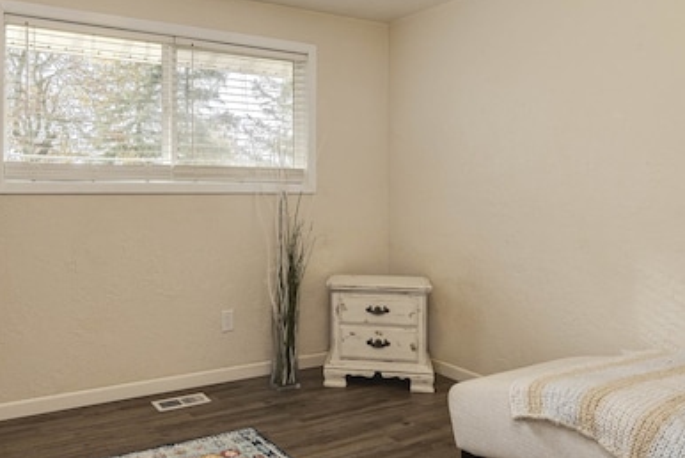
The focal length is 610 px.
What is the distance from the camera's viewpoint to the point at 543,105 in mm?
3348

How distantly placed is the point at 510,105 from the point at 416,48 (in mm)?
937

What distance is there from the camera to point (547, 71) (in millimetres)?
3309

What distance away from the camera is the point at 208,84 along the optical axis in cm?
372

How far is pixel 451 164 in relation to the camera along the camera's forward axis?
155 inches

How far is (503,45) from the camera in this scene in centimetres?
354

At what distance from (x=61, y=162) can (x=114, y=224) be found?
45cm

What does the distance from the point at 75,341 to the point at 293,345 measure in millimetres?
1257

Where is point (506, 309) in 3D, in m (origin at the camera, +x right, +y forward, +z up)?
(0.93, 3.64, -0.45)

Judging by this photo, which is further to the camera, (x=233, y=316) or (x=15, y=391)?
(x=233, y=316)

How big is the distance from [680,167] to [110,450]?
2848mm

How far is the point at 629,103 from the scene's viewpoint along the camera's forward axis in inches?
116

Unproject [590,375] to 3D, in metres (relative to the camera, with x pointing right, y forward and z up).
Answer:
(0.93, 2.45, -0.54)

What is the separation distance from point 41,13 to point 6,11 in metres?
0.17

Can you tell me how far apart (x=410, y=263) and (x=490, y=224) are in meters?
0.78

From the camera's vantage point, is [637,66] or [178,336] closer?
[637,66]

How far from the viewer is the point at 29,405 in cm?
323

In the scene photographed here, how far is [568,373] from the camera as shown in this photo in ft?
8.18

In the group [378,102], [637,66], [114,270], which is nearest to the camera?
[637,66]

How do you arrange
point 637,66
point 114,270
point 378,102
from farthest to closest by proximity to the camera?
point 378,102
point 114,270
point 637,66

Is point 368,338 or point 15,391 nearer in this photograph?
point 15,391

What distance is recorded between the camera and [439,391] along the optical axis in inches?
149

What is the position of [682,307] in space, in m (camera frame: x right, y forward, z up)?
(1.48, 2.82, -0.33)
